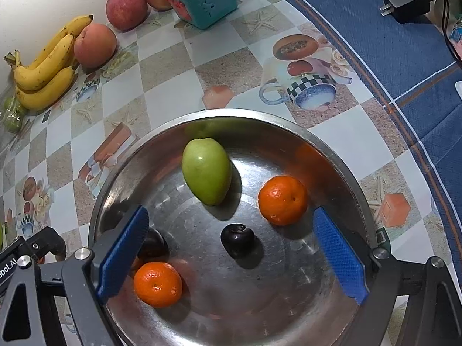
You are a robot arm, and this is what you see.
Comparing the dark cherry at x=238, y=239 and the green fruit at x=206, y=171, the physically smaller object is the dark cherry.
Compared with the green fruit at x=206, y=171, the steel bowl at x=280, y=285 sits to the right in the photo.
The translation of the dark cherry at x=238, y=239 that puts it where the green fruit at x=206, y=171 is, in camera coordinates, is 1 inch left, 2 inches up and 1 inch forward.
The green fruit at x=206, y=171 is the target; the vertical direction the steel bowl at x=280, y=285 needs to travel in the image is up.
